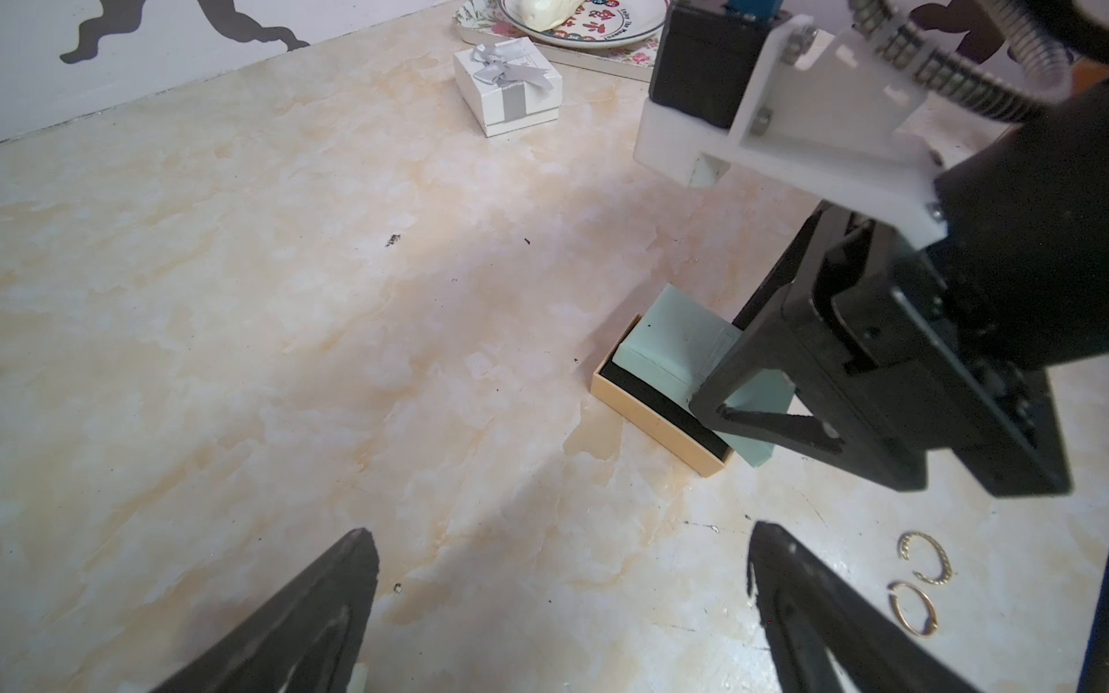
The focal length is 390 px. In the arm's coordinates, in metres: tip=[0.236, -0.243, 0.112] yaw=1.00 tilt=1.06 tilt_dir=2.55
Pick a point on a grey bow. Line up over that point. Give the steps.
Grey bow: pixel (498, 73)
Going straight down, the gripper lands at: (552, 577)
Gap right in the image ≈ -0.049 m
Gap up in the image ≈ 0.344 m
Image right, in the arm's axes = (cos(yaw), sin(yaw)) = (cos(1.00), sin(1.00)) = (0.540, 0.841)
Image up, in the arm's axes = (-sin(yaw), cos(yaw)) = (-0.841, 0.540)
Move = gap right × image right + gap up × image up = -0.049 × (0.540, 0.841) + 0.344 × (-0.841, 0.540) = (-0.316, 0.145) m
New position = tip + move = (0.236, -0.243) + (-0.316, 0.145) = (-0.080, -0.098) m
Length of the move = √((-0.316)² + 0.145²) = 0.348 m
Lined up already (within 0.02 m)? 0.348 ≥ 0.02, so no
